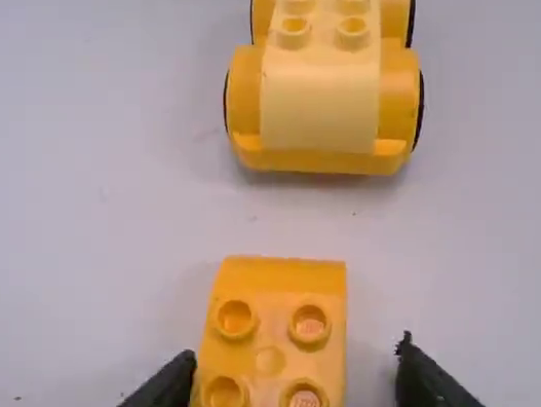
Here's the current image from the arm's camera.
The spot at pixel <329, 138> — depth?
(1) 6.2 in
(2) 4.3 in
Answer:
(2)
Would the spot at pixel <10, 231> be farther from the viewpoint than the spot at pixel <169, 320>?
(1) Yes
(2) No
Answer:
(1)
If I'm looking through this camera, how far away is the spot at pixel <213, 135>?
(1) 9.7 in
(2) 5.9 in
Answer:
(2)
The spot at pixel <50, 325>: less than 2 in from camera?
(1) No
(2) Yes
Answer:
(1)
